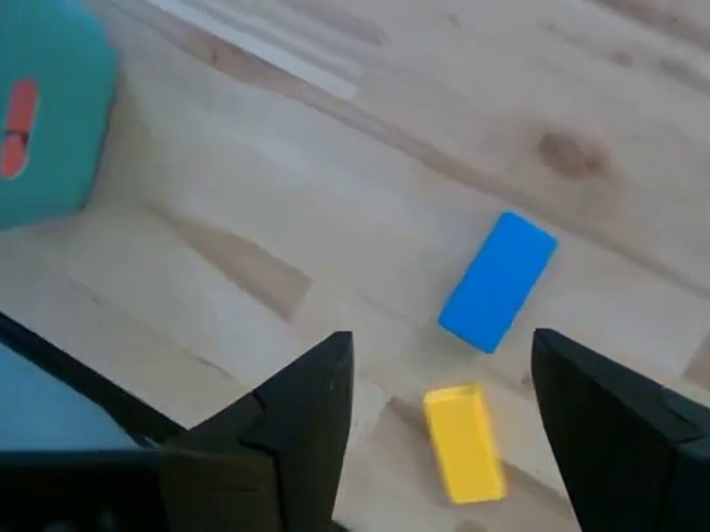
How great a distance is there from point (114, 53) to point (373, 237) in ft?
0.597

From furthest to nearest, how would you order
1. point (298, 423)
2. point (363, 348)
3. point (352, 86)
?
point (363, 348) → point (352, 86) → point (298, 423)

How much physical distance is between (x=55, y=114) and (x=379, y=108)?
0.532 ft

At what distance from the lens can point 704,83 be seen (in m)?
0.197

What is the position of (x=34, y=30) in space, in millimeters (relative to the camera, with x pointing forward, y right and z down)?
(230, -144, -106)

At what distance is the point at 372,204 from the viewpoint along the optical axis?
10.06 inches

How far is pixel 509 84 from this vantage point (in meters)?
0.224

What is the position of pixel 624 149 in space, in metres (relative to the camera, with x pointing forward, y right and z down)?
(0.212, 0.126, -0.054)

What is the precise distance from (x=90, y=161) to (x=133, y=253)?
0.190 ft

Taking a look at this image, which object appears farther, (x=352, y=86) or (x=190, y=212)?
(x=190, y=212)

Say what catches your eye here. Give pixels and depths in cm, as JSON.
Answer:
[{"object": "yellow bar", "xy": [463, 442], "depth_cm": 24.6}, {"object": "green tray", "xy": [9, 133], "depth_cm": 23.5}, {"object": "blue bar", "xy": [496, 281], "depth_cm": 22.5}]

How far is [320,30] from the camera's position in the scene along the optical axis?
0.815 feet

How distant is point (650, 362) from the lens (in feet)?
0.734

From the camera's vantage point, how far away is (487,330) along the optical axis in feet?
0.729

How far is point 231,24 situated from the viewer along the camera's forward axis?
0.863 ft

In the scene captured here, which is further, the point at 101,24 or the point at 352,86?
the point at 101,24

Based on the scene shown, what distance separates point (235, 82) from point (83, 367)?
21.7cm

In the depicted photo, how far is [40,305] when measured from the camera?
34.2 cm
